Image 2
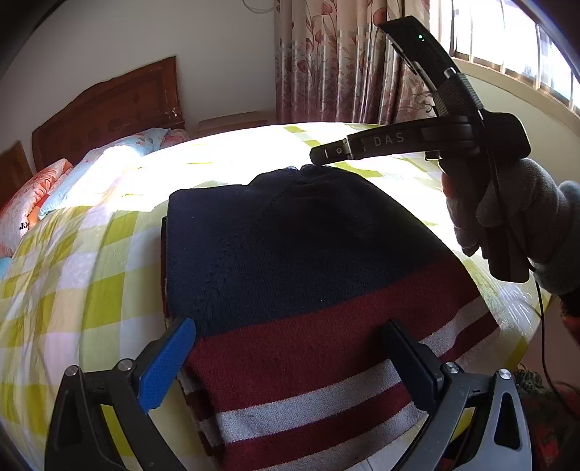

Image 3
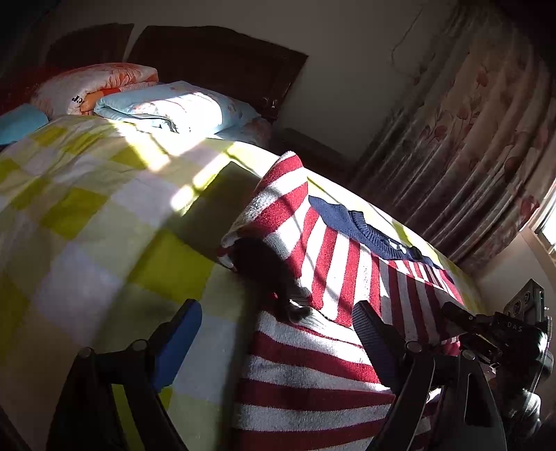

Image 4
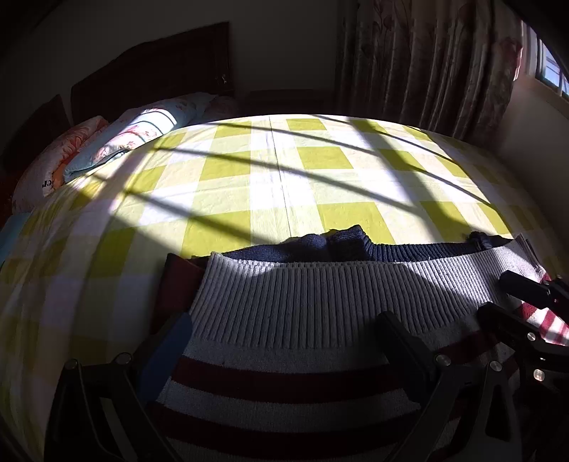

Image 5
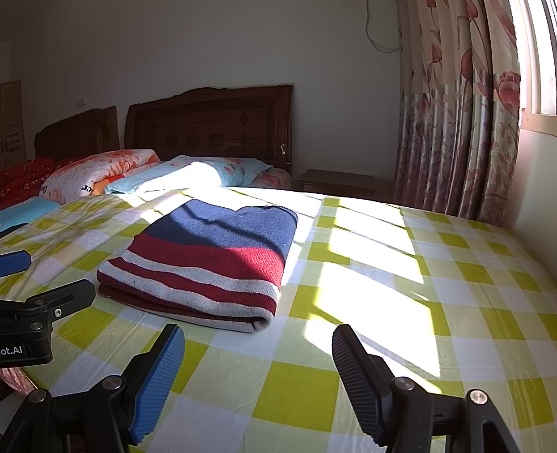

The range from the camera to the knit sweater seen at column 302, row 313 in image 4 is 12 cm.
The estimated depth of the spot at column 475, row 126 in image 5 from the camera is 49 cm.
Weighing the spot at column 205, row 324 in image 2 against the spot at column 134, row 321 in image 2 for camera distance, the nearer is the spot at column 205, row 324 in image 2.
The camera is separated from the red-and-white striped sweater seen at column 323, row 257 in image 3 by 20 cm.
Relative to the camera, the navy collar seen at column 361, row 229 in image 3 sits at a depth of 29 cm.
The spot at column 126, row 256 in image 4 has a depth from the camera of 16 cm.
